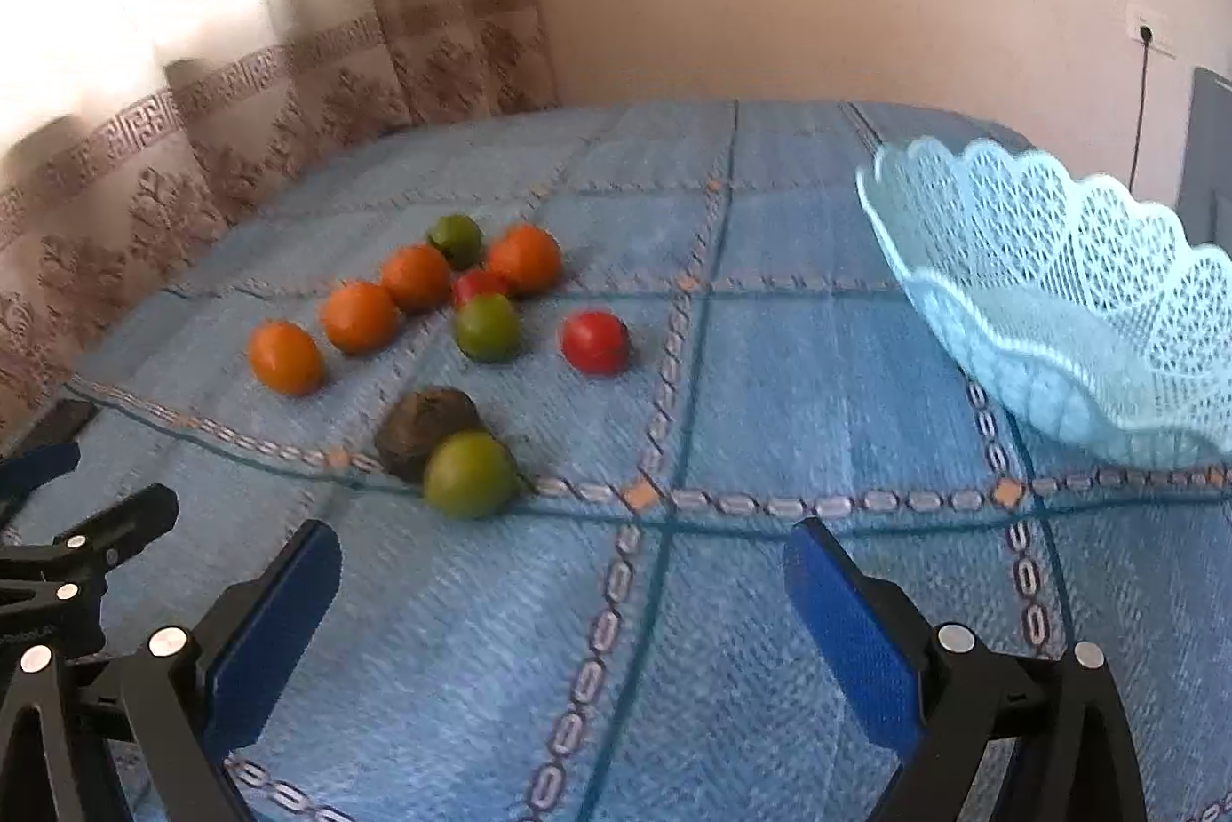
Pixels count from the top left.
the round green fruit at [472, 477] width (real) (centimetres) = 3.1
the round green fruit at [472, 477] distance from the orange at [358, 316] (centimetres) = 13.3
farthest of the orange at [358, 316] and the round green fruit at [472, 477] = orange
